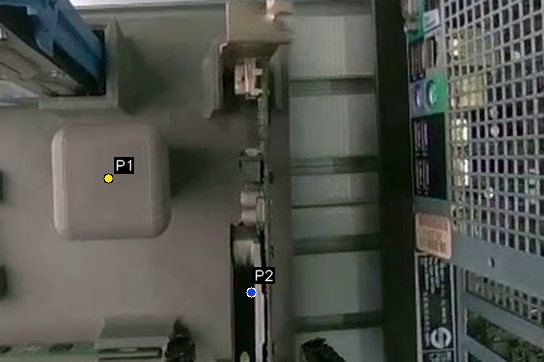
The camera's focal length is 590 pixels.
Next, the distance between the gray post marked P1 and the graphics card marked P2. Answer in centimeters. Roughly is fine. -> 9
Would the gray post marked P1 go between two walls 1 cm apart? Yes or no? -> No.
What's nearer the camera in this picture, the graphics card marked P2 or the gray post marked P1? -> gray post
